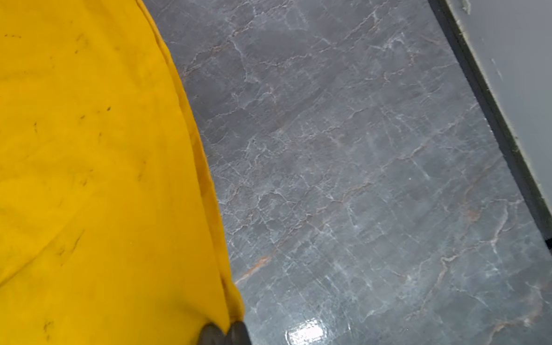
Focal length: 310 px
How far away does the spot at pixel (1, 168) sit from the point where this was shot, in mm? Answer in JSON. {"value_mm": 219}
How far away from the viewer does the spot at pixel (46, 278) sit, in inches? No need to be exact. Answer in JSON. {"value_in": 9}
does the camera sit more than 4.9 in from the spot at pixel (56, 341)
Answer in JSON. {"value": true}
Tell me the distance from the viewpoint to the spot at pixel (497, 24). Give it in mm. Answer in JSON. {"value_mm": 359}
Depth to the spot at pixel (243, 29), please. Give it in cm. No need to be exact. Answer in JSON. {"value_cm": 29}
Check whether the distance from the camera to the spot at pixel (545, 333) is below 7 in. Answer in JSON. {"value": false}
